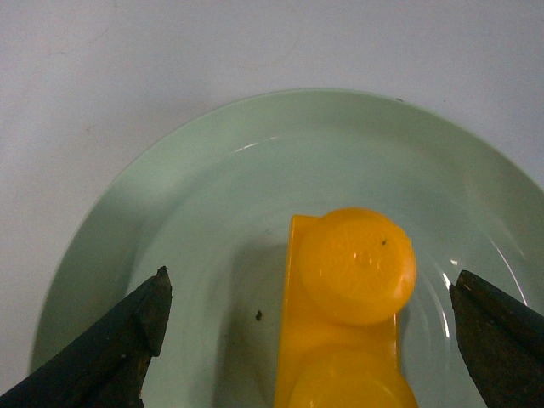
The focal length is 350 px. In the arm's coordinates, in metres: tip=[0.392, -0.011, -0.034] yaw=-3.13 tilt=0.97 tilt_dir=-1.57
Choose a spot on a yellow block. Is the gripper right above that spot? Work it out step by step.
Yellow block: pixel (344, 315)
Going straight down, the gripper lands at: (308, 289)
Offset right in the picture ~ 0.006 m
Offset up in the picture ~ -0.010 m
Picture right, in the arm's axes = (cos(yaw), sin(yaw)) = (cos(-3.13), sin(-3.13)) = (-1.000, -0.012)
Picture up, in the arm's axes = (-sin(yaw), cos(yaw)) = (0.012, -1.000)
Move = offset right * picture right + offset up * picture up = 0.006 * (-1.000, -0.012) + (-0.010) * (0.012, -1.000) = (-0.006, 0.010) m
Goal = tip + move = (0.392, -0.011) + (-0.006, 0.010) = (0.386, -0.001) m
Length of the move = sqrt((-0.006)**2 + 0.010**2) = 0.012 m
Lined up (within 0.02 m)? 0.012 < 0.02, so yes
